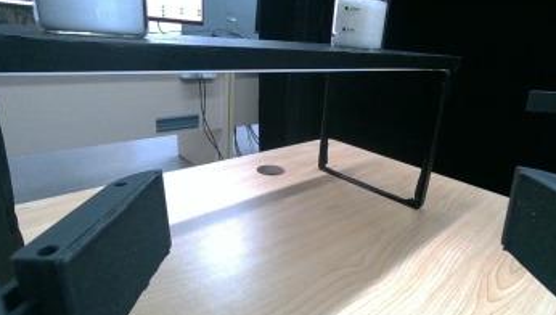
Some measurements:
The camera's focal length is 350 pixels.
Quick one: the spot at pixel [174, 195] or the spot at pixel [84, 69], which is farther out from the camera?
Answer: The spot at pixel [174, 195]
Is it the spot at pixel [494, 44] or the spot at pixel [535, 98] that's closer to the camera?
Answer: The spot at pixel [535, 98]
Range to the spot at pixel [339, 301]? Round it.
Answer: 40 centimetres
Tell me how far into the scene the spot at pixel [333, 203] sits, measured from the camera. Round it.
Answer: 66 centimetres
